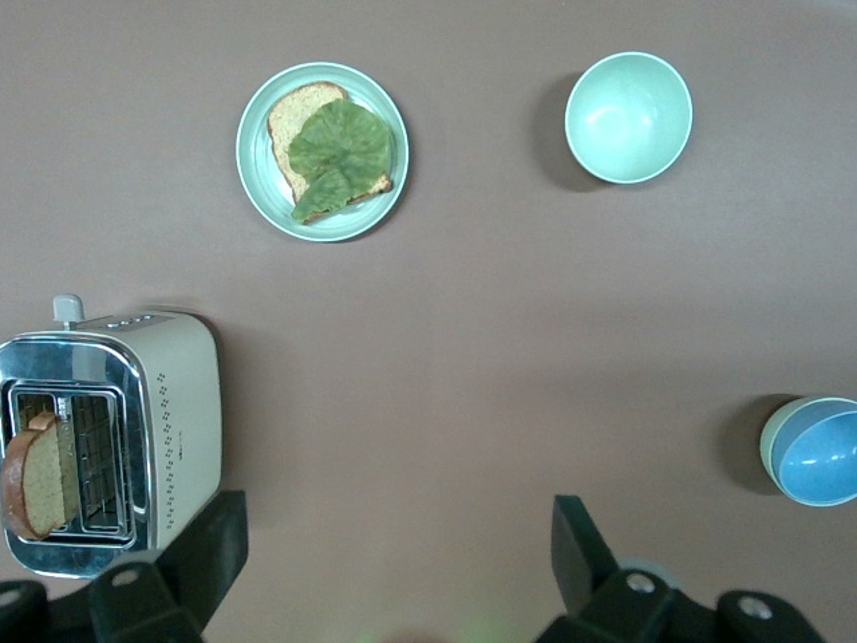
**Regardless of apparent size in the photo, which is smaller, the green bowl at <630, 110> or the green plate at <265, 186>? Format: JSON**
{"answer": "green bowl"}

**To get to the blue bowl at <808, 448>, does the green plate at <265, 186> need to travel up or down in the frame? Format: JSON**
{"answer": "down"}

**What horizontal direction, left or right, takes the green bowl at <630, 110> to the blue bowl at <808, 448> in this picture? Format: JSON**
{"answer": "right"}

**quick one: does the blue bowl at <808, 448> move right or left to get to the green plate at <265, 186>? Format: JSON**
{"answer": "left"}

